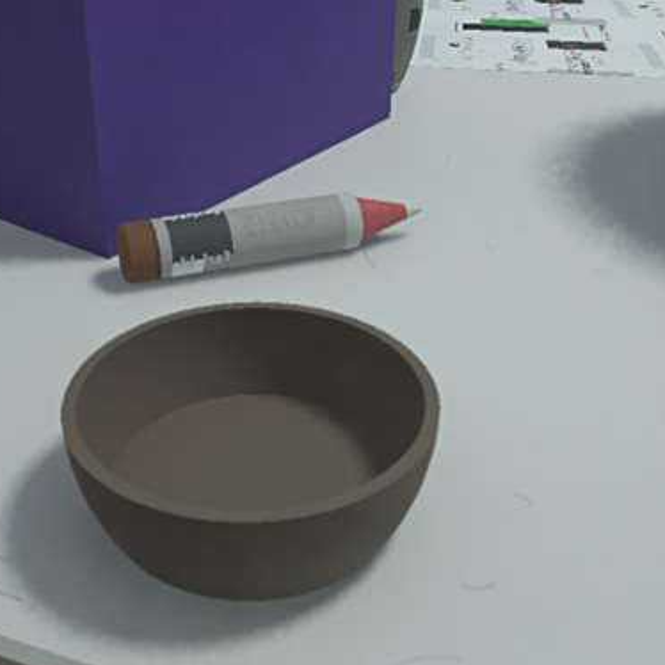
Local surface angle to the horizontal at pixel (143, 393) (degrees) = 73
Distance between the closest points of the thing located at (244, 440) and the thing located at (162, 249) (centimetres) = 5.1
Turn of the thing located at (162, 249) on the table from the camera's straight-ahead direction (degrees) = 67
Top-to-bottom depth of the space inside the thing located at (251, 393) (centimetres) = 1.9
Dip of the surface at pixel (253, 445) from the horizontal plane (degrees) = 0
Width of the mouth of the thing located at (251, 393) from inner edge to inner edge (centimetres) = 6.1
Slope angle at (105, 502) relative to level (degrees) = 84
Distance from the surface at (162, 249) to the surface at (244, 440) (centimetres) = 7.3
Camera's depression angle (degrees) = 31
